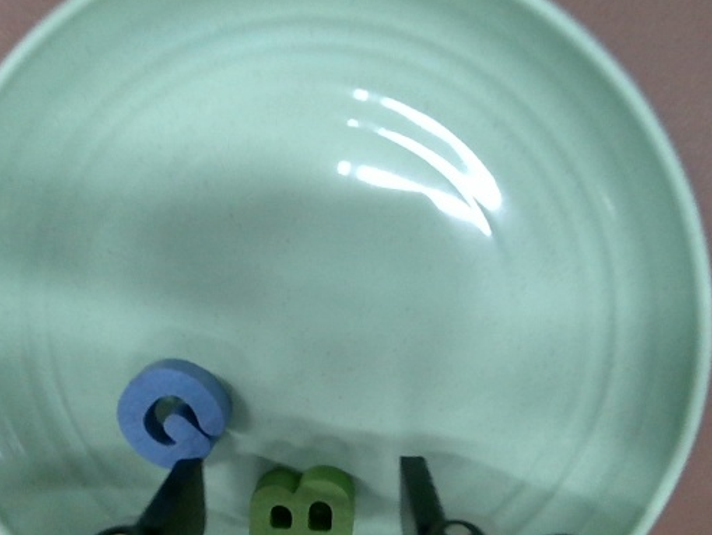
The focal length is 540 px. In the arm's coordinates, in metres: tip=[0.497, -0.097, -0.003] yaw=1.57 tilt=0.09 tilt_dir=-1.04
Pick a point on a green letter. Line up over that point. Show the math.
Green letter: at (301, 507)
Spot straight below the gripper: (300, 482)
Offset right in the picture ≈ 0.002 m
Offset up in the picture ≈ -0.001 m
Picture right, in the arm's axes = (cos(yaw), sin(yaw)) = (cos(1.57), sin(1.57)) = (0.001, 1.000)
Picture up, in the arm's axes = (-sin(yaw), cos(yaw)) = (-1.000, 0.001)
Move = offset right · picture right + offset up · picture up = 0.002 · (0.001, 1.000) + (-0.001) · (-1.000, 0.001) = (0.001, 0.002) m
Target = tip + move = (0.497, -0.097) + (0.001, 0.002) = (0.498, -0.095) m
Length of the move = √(0.001² + 0.002²) = 0.002 m
Already lined up (within 0.02 m)? 0.002 < 0.02, so yes
